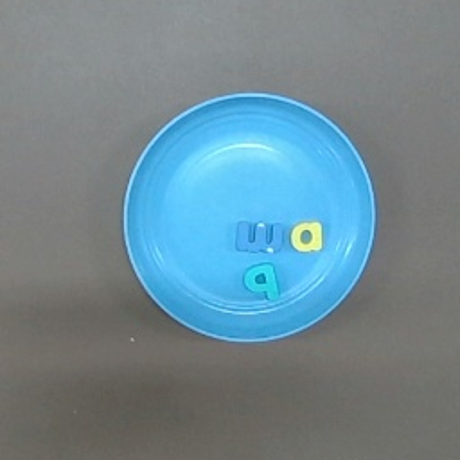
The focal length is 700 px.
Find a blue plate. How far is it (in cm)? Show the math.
Location: (248, 216)
Edge pixels: (124, 217), (374, 217)
Size in pixels = 374 − 124 = 250 px
Real size ≈ 19.7 cm
Distance from the camera = focal length × real size / size in pixels = 700 × 19.7 / 250 = 55.2 cm
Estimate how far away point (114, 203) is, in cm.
57.4
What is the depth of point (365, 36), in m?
0.554
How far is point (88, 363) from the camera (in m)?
0.590
